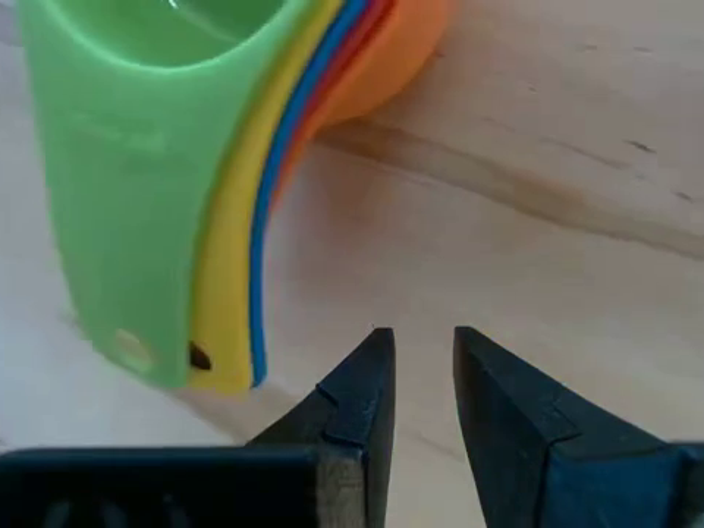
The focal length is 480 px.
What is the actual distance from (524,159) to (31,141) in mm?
171

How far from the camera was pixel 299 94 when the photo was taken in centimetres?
8.0

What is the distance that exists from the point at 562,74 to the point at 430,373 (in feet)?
0.301

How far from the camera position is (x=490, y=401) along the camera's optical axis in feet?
0.254

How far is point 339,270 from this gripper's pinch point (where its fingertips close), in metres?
0.049

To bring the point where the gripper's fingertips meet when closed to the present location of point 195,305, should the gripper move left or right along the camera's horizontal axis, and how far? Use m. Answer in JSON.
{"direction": "left", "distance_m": 0.048}

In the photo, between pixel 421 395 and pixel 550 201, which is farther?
pixel 421 395

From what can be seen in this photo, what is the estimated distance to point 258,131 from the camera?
0.263 feet

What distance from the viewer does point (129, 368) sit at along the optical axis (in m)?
0.111

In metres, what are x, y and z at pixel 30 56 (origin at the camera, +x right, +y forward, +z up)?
(-0.057, 0.088, 0.037)

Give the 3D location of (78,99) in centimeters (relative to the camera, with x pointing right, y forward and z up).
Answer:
(-4.7, 8.5, 2.9)

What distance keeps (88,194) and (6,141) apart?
124mm

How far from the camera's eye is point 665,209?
4.55 inches

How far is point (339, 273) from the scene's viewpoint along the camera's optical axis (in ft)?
0.488

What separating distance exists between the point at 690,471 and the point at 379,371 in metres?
0.050

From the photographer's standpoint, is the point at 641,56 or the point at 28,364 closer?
the point at 641,56

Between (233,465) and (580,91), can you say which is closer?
(233,465)

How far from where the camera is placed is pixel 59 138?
8.9cm

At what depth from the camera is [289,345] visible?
0.525ft

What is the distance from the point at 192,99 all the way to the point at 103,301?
48 millimetres

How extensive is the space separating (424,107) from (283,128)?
6.1cm

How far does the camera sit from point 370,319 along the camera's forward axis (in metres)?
0.149

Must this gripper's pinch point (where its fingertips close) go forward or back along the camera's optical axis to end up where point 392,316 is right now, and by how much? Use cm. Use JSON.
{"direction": "forward", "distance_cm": 3.8}

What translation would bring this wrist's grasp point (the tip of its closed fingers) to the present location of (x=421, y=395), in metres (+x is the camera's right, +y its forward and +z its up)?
(0.004, 0.040, -0.022)

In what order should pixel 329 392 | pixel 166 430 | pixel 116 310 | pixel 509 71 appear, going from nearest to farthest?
pixel 329 392 < pixel 116 310 < pixel 509 71 < pixel 166 430

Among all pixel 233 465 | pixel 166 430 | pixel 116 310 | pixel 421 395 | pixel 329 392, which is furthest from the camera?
pixel 166 430

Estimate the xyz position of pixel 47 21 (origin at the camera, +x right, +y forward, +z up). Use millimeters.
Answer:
(-52, 85, 42)
